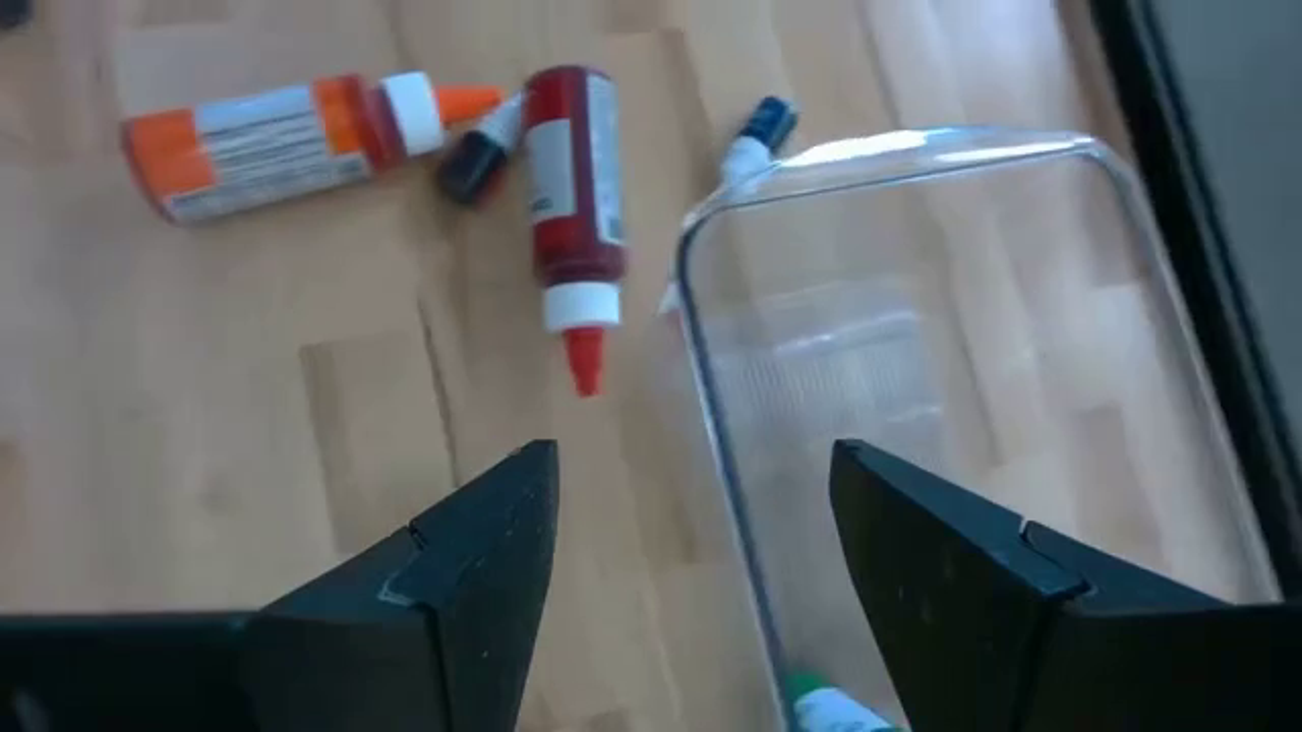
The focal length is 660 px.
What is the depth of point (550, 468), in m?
0.098
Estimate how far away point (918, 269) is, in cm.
29.5
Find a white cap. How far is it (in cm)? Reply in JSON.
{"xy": [580, 303], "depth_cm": 23.3}
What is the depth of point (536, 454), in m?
0.099
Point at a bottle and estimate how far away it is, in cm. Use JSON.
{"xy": [228, 155], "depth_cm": 20.8}
